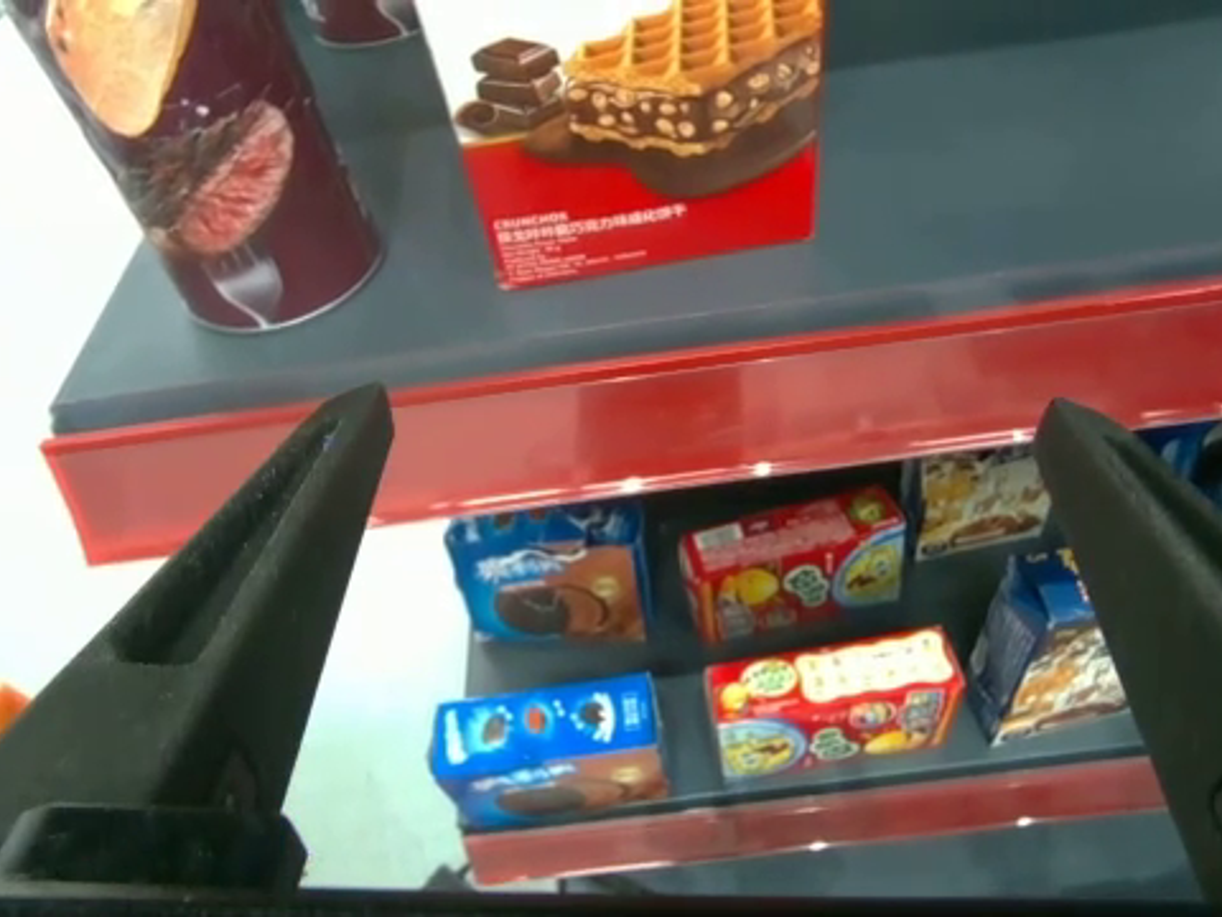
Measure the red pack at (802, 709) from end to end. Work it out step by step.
Real size ≈ 14.7 cm
Edge pixels: (716, 725), (962, 682)
Apparent size = √((962 - 716)² + (725 - 682)²) = 250 px
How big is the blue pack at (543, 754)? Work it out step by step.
Real size ≈ 13.4 cm
Edge pixels: (434, 771), (658, 738)
Apparent size = √((658 - 434)² + (771 - 738)²) = 226 px
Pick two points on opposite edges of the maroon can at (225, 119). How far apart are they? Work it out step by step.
Real size ≈ 5.8 cm
Edge pixels: (120, 185), (304, 71)
Apparent size = √((304 - 120)² + (185 - 71)²) = 216 px
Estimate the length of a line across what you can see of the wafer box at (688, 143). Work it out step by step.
Real size ≈ 9.6 cm
Edge pixels: (462, 143), (815, 143)
Apparent size = 815 - 462 = 353 px
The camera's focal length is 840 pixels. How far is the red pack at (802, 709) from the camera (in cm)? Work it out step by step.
Distance from the camera = focal length × real size / apparent size = 840 × 14.7 / 250 = 49.4 cm
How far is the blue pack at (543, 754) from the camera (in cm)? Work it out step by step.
Distance from the camera = focal length × real size / apparent size = 840 × 13.4 / 226 = 49.8 cm
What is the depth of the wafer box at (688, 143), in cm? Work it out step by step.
Distance from the camera = focal length × real size / apparent size = 840 × 9.6 / 353 = 22.8 cm
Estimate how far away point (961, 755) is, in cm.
53.5
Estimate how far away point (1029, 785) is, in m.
0.533
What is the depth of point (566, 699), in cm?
50.6
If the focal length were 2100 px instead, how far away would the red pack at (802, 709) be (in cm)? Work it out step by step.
Distance from the camera = focal length × real size / apparent size = 2100 × 14.7 / 250 = 123.5 cm
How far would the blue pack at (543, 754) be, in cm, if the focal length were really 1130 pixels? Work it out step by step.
Distance from the camera = focal length × real size / apparent size = 1130 × 13.4 / 226 = 67.0 cm
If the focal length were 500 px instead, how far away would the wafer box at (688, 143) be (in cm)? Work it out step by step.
Distance from the camera = focal length × real size / apparent size = 500 × 9.6 / 353 = 13.6 cm
